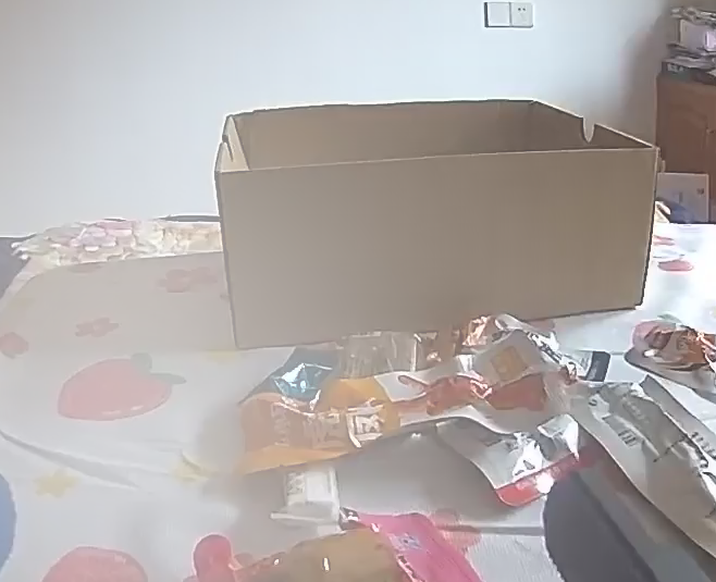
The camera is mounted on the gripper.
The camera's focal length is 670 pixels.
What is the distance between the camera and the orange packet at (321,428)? About 32.3 centimeters.
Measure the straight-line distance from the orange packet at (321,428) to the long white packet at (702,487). About 18.7 centimeters.
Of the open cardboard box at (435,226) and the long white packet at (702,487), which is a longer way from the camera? The open cardboard box.
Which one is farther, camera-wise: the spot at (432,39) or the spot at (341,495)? The spot at (432,39).
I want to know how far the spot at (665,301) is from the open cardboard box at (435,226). About 21.1 centimeters.
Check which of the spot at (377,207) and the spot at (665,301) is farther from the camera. The spot at (665,301).
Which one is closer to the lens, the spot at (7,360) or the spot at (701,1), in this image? The spot at (7,360).
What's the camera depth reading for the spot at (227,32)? About 199.8 centimeters.
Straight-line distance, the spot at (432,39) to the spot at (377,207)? About 185.1 centimeters.
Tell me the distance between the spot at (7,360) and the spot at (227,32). About 180.7 centimeters.
